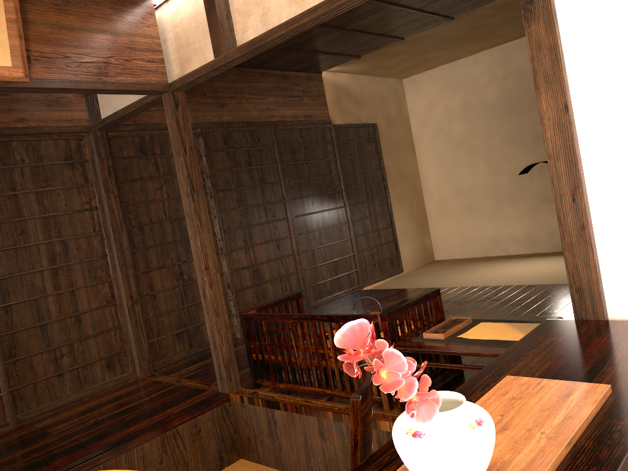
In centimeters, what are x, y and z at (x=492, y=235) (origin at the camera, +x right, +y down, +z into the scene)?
(237, 21, 721)

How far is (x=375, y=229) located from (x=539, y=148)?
7.28 feet

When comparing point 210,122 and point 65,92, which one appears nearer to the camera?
point 65,92

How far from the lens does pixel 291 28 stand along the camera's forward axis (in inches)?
107

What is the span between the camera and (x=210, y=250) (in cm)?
358

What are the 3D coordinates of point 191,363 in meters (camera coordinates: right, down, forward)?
(-1.02, 1.19, 4.51)

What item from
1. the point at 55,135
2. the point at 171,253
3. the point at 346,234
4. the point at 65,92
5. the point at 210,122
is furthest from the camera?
the point at 346,234

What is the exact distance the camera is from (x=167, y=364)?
460cm

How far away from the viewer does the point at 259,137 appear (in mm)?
5592

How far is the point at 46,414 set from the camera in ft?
12.6

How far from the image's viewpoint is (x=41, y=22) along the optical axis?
117 inches

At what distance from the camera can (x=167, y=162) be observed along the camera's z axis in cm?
484

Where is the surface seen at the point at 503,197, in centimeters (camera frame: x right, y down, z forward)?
(245, -28, 703)

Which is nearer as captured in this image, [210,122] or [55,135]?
[55,135]

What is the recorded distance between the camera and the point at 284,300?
3.85m

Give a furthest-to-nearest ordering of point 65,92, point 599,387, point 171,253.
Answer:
point 171,253 → point 65,92 → point 599,387

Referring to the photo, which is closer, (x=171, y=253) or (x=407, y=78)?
(x=171, y=253)

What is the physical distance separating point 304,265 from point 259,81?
6.55 feet

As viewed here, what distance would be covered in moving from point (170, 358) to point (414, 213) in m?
4.17

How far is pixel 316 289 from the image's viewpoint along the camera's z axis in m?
5.94

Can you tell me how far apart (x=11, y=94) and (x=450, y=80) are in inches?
210

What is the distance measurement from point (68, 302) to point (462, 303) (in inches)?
128

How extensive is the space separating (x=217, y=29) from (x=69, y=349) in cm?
260
